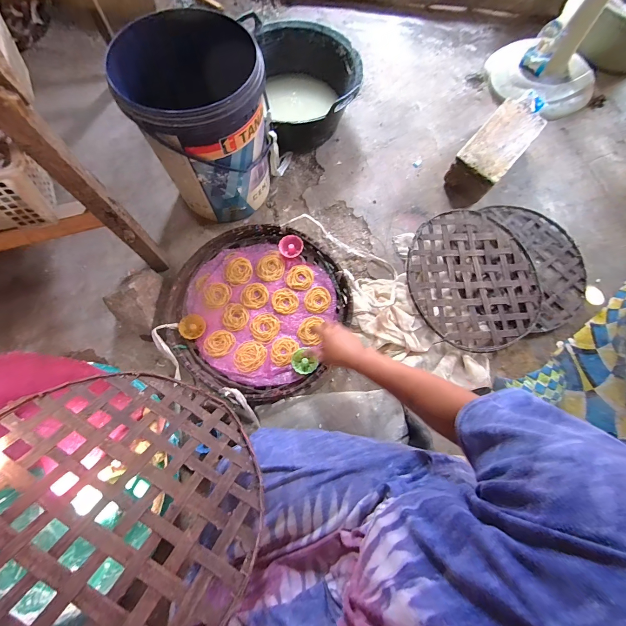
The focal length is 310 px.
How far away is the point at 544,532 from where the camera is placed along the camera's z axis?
182 mm

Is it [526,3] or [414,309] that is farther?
[526,3]

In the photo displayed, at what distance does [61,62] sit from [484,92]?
1.620 meters

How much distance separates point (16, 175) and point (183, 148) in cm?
28.9

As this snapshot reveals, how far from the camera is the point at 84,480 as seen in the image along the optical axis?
0.391 m

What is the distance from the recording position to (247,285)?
807mm

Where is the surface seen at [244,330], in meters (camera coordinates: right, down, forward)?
(-0.171, 0.045, 0.768)

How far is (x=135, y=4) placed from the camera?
1.141 meters

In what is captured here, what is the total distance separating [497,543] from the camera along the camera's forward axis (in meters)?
0.202

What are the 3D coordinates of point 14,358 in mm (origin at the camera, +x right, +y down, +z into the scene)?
(-555, 84, 567)

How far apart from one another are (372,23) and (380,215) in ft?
2.952

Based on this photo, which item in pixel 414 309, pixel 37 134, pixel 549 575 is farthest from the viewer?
pixel 414 309

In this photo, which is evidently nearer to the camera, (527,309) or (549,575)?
(549,575)

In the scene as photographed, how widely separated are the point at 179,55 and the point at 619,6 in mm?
1481

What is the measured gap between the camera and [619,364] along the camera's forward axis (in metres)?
0.856

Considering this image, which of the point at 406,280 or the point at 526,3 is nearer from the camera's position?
the point at 406,280

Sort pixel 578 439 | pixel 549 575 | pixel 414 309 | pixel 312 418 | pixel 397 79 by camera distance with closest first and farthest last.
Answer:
pixel 549 575 → pixel 578 439 → pixel 312 418 → pixel 414 309 → pixel 397 79

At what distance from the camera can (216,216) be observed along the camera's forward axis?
0.902 meters

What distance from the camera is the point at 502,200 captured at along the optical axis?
103.8 cm

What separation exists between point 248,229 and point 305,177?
1.074 feet

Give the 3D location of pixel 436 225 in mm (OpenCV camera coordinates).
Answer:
(359, -252, 884)

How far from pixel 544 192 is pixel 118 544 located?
1.388 metres

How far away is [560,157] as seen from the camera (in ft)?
3.489
